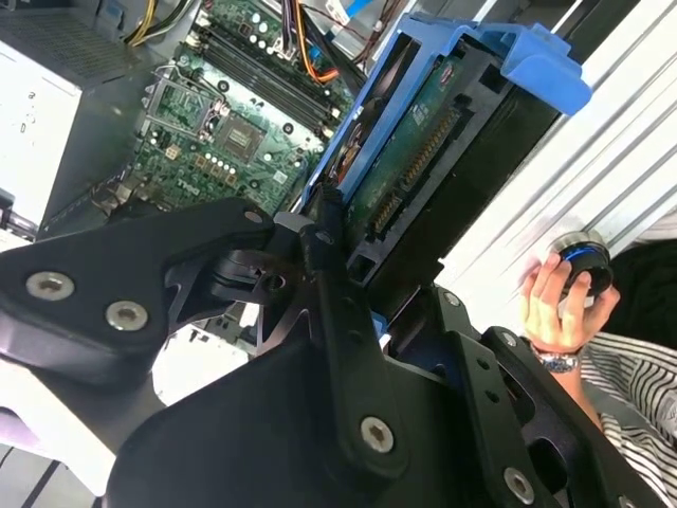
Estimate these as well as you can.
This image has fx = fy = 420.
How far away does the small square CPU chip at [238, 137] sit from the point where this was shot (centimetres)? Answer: The depth is 44.0 centimetres.
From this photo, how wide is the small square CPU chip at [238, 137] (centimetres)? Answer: Around 4.3 centimetres across.
